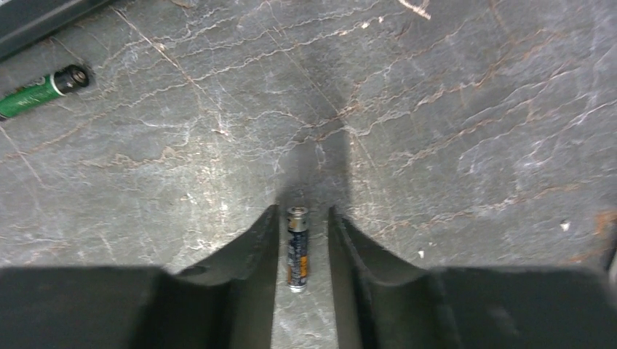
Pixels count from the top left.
Question: What's the depth to point column 570, row 97, in centimetres? Format: JSON
Answer: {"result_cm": 14.2}

Question: Estimate depth: point column 602, row 139. I need it in centimetres. Format: JSON
Answer: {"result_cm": 14.6}

Question: From where this photo was taken, how far away is point column 484, row 238, in centimetres? Format: JSON
Answer: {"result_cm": 15.7}

Question: I need the actual distance from point column 70, row 227 to point column 387, row 152, not the on-screen one. I need it in centimetres. Format: JSON
Answer: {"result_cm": 16.0}

Question: Estimate, in the real 3D scene, the distance from point column 243, row 162 to point column 451, row 78. I need it in centimetres. Format: JSON
Answer: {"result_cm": 10.2}

Question: distance camera point column 451, row 78
I need it in centimetres. Format: JSON
Answer: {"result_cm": 14.0}

Question: What depth does the camera see point column 387, row 152 at, in centimetres? Format: JSON
Answer: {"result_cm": 14.7}

